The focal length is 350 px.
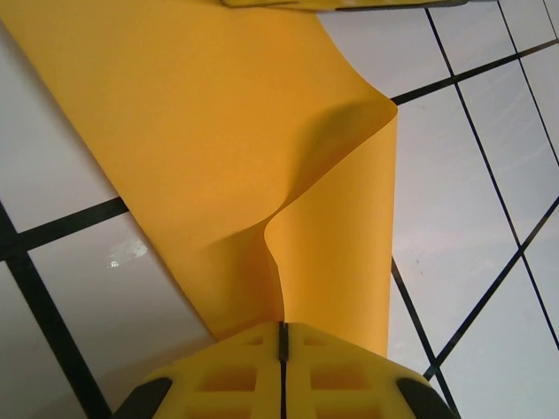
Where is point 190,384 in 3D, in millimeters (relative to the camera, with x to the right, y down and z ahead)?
(-16, 31, 62)

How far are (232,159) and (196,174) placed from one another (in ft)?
0.04

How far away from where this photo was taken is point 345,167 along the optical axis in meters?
0.11

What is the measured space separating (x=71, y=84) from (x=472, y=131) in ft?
0.60

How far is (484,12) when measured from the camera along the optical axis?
0.723ft

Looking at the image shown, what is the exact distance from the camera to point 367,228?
0.11 metres

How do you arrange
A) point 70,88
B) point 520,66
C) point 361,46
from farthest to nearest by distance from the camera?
point 520,66, point 361,46, point 70,88

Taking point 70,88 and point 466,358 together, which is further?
point 466,358

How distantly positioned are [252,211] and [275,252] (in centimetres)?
1.4

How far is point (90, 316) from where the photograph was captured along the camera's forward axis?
7.5 centimetres

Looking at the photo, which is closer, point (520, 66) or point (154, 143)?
point (154, 143)

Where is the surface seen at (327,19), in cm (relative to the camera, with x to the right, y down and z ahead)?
(1.8, -7.4, 13.5)

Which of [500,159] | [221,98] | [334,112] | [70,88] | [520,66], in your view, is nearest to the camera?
[70,88]

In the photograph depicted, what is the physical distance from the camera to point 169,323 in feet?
0.27

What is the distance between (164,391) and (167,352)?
0.02 metres

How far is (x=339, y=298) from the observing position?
0.331 ft

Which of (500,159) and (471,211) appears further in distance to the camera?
(500,159)

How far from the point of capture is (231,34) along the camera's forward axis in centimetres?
10.7

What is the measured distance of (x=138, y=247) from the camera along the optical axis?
82 mm

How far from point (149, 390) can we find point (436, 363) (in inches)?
4.56

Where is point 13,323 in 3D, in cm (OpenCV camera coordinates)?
(-5.2, 2.2, 6.7)

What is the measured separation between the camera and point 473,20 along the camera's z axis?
0.21 metres
